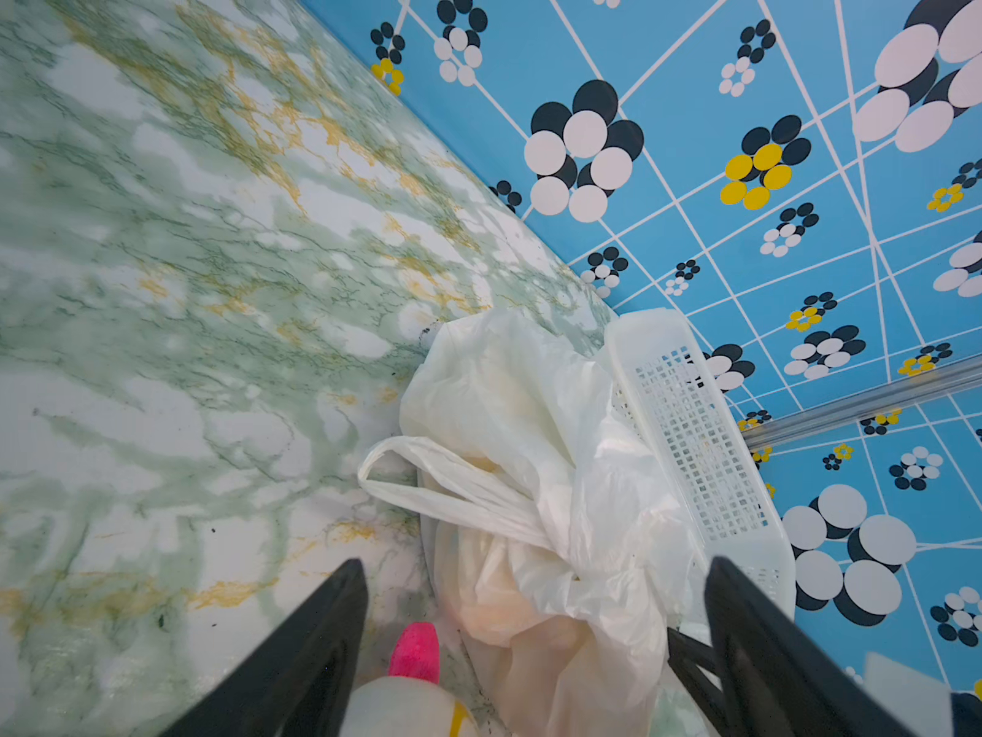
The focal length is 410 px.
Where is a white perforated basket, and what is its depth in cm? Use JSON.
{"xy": [674, 400], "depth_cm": 59.9}
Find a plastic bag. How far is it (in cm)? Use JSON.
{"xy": [568, 551], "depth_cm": 21.0}
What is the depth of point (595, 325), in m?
0.62
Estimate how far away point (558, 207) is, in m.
0.60
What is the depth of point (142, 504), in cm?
19.7
